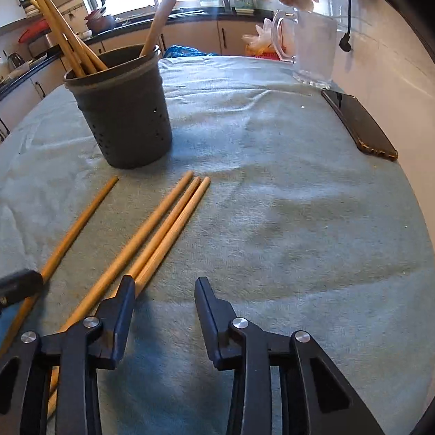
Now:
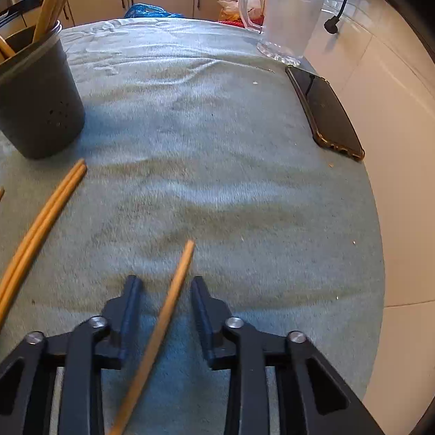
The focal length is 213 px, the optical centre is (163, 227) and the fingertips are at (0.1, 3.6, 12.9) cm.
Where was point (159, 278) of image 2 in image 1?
[269, 262]
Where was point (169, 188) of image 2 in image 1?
[263, 189]
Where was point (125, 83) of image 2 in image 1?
[199, 109]
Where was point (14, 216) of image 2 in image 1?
[110, 218]
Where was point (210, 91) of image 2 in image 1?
[271, 115]
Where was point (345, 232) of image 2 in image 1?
[398, 218]
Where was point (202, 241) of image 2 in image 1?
[297, 229]
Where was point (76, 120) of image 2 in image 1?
[167, 136]
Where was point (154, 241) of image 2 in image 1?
[260, 231]
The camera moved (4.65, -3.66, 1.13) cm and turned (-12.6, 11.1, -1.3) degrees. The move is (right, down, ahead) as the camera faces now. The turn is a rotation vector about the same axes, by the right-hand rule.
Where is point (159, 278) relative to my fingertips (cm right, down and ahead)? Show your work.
Match in image 1: (269, 262)
Lens distortion: noticeable, but triangulation still works here
With the camera's turn undone = (269, 262) rotated by (12.6, -11.1, 1.3) degrees = (220, 216)
Parallax in y = 216 − 278 = -62 px
Pixels from centre = 216 − 227 = -11 px
Depth = (focal length × move down − pixels from centre × move ahead) / parallax = (213 × (-3.66) − (-11) × 1.13) / (-62) = (-779.58 − (-12.43)) / (-62) = -767.15 / (-62) = 12.4 cm
Right of the camera = (x − centre x) × depth / focal length = (159 − 163) × 12.4 / 213 = -0.2 cm
Down from the camera = (y − centre y) × depth / focal length = (278 − 227) × 12.4 / 213 = 3.0 cm
Offset = (right, down, depth) − fingertips = (-0.2, 3.0, 12.4) − (0.1, 3.6, 12.9) = (-0.3, -0.6, -0.5) cm
Between the fingers? yes
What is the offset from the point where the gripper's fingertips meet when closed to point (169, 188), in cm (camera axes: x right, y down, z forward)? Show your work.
Match in image 1: (263, 189)
Lens distortion: too large to triangulate
Depth ≈ 14.7 cm
Right of the camera = (x − centre x) × depth / focal length = (169 − 163) × 14.7 / 213 = 0.4 cm
Down from the camera = (y − centre y) × depth / focal length = (188 − 227) × 14.7 / 213 = -2.7 cm
Offset = (right, down, depth) − fingertips = (0.4, -2.7, 14.7) − (0.1, 3.6, 12.9) = (0.3, -6.3, 1.8) cm
Between the fingers? no
